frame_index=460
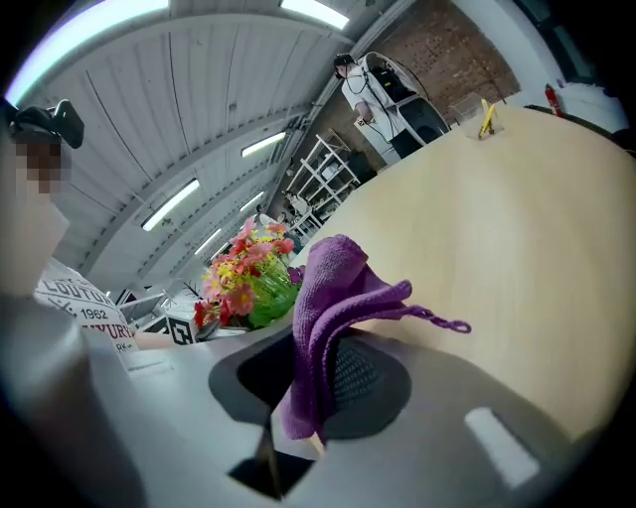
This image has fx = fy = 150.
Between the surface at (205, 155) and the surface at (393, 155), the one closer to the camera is the surface at (205, 155).
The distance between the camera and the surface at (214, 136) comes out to two hundred four centimetres.
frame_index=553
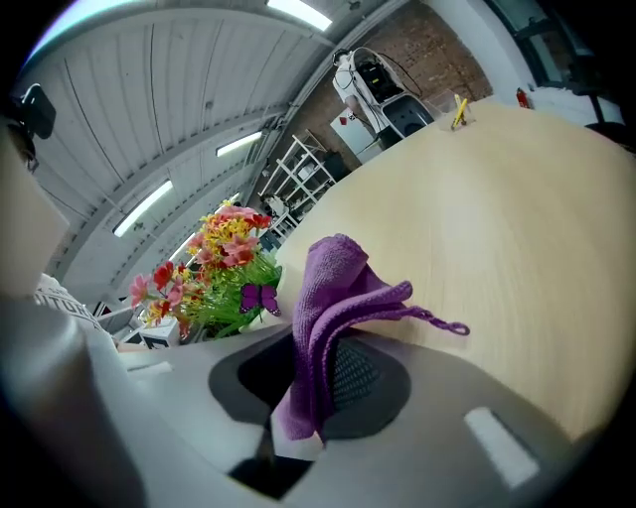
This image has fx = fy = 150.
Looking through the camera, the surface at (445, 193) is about nineteen centimetres away.
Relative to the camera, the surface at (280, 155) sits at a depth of four hundred seventy-two centimetres.
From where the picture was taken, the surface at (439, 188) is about twenty-one centimetres away.
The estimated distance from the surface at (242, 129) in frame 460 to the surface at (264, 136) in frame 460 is one hundred eleven centimetres.
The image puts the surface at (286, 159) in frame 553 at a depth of four hundred seventeen centimetres.
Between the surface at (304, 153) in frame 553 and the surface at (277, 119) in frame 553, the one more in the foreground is the surface at (277, 119) in frame 553.
